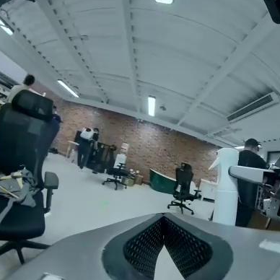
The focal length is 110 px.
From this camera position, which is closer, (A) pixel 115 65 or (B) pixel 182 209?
(B) pixel 182 209

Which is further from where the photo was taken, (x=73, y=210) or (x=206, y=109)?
(x=206, y=109)

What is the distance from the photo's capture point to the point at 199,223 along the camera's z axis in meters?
0.07

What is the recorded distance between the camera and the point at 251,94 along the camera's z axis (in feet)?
4.96

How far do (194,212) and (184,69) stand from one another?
3241 millimetres

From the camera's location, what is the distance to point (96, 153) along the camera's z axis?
13.149ft

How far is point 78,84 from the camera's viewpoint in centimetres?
396.6

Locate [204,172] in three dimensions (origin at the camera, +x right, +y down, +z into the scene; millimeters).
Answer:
(2621, 1276, 3856)

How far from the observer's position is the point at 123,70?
266.1 centimetres

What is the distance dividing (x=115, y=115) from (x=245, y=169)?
182.96 inches

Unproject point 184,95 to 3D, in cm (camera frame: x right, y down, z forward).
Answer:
(114.1, -121.8, 272.3)

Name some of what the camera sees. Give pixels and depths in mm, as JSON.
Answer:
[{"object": "bottle", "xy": [226, 190], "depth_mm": 175}]

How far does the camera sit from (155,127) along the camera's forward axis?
4.31 metres

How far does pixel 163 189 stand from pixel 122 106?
11.534 ft

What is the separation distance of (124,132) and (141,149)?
920 mm

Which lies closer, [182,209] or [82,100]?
[182,209]

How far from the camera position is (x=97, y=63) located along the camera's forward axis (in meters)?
2.62

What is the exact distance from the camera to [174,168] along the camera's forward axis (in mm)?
3976
